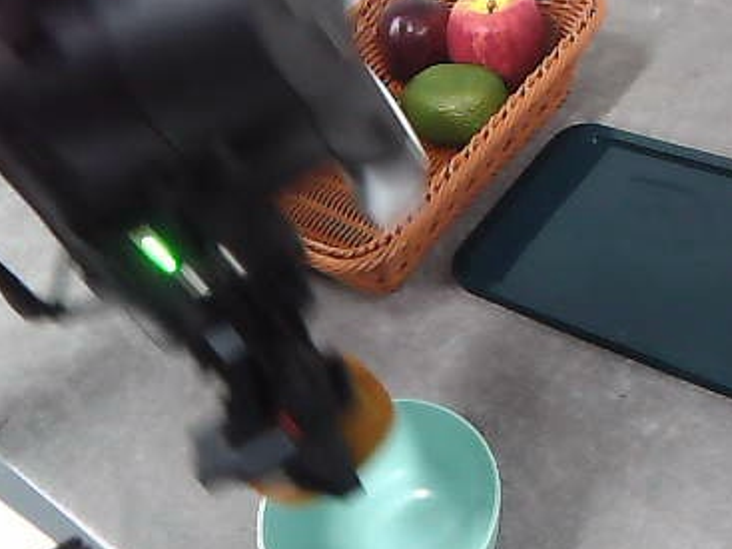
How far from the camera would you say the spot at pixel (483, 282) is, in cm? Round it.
56 centimetres.
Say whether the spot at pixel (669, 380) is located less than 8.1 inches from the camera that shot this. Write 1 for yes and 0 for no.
0
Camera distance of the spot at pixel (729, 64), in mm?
641 millimetres.
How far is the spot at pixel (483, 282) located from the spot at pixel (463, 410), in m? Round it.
0.09 metres.
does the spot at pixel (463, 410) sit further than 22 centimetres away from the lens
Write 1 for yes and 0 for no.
1
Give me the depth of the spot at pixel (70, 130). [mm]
250 millimetres.
